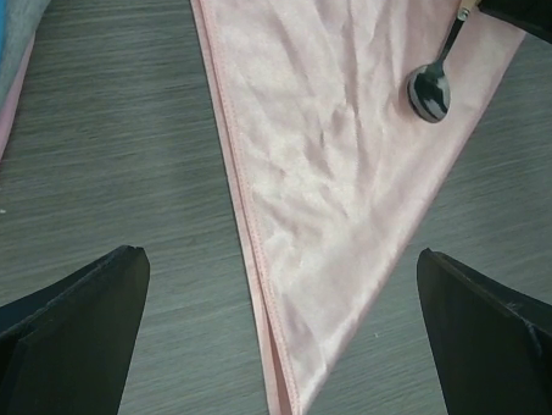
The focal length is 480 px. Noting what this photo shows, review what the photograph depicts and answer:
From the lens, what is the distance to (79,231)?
0.983ft

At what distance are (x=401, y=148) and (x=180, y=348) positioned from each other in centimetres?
21.2

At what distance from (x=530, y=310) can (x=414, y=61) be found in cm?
29.8

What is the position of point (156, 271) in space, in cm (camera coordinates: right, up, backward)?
(-7.7, -4.1, -31.4)

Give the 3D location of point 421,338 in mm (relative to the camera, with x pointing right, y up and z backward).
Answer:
(114, -103, -374)

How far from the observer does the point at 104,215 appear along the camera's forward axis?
0.994 feet

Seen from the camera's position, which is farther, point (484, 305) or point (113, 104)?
point (113, 104)

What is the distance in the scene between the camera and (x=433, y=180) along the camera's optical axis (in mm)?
365

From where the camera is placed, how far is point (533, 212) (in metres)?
0.395

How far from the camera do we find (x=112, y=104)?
299 millimetres

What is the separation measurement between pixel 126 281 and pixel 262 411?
0.810 ft

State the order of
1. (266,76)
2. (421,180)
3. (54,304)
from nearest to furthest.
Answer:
(54,304), (266,76), (421,180)

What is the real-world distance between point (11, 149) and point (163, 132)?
8.9cm

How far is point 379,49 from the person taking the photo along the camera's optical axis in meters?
0.344

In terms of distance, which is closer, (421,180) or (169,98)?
(169,98)

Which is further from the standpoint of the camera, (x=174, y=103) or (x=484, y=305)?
(x=174, y=103)

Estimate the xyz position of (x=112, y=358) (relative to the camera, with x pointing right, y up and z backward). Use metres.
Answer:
(-0.041, -0.038, -0.122)

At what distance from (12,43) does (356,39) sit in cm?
21.7

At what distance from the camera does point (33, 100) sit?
0.941ft

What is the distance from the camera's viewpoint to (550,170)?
1.302ft

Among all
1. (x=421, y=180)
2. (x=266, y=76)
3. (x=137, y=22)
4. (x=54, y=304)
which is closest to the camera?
(x=54, y=304)

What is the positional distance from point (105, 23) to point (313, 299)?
9.00 inches

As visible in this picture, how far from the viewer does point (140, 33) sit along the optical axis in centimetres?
30.0
